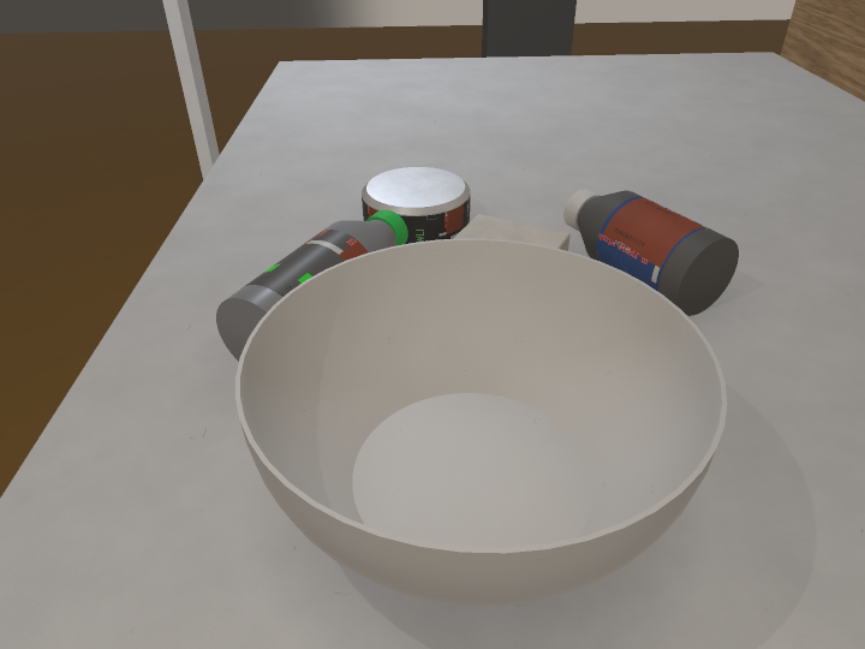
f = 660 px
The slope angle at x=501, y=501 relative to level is 0°.
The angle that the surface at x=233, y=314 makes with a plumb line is 0°.
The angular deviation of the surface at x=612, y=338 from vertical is 23°.
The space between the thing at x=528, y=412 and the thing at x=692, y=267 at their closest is 9.3 cm.
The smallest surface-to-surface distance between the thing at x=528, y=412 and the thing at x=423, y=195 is 13.6 cm.
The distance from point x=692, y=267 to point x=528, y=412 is 14.4 cm.
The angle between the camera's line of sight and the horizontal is 36°.
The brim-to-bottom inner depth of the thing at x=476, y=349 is 7.3 cm.
